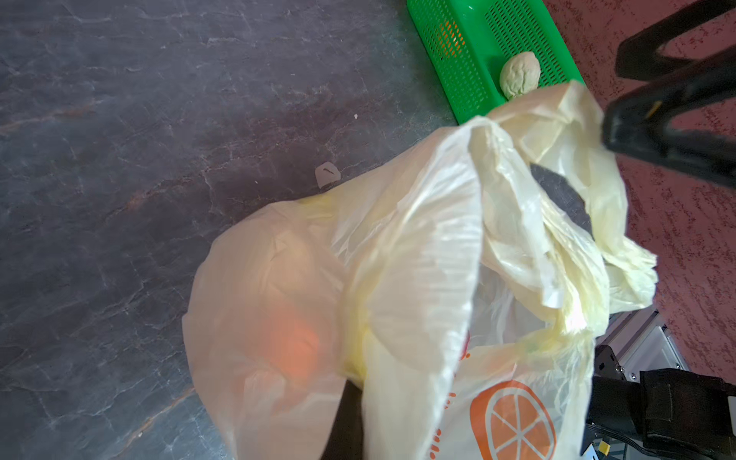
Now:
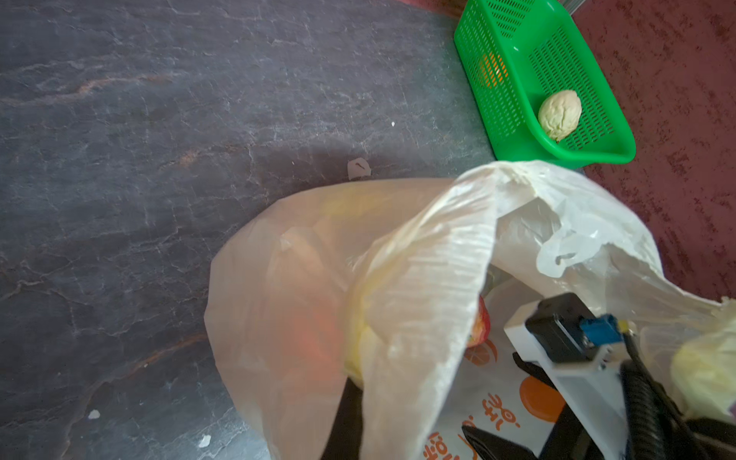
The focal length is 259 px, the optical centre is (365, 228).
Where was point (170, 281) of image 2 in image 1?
[146, 342]
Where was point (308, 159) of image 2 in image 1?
[272, 174]
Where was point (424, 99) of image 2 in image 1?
[385, 81]
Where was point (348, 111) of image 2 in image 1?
[306, 110]
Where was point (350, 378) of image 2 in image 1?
on the gripper
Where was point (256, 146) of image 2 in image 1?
[212, 171]
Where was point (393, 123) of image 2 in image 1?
[356, 115]
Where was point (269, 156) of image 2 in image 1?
[229, 180]
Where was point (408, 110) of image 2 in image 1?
[369, 98]
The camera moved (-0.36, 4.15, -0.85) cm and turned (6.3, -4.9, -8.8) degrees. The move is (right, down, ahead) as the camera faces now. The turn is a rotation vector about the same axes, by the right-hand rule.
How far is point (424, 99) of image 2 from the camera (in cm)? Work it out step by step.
In image 1: (385, 81)
Lens distortion: small, but non-square pixels can throw off triangulation
Depth ≈ 44.0 cm
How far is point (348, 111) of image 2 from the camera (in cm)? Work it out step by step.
In image 1: (306, 110)
Lens distortion: small, but non-square pixels can throw off triangulation
Depth ≈ 37.2 cm
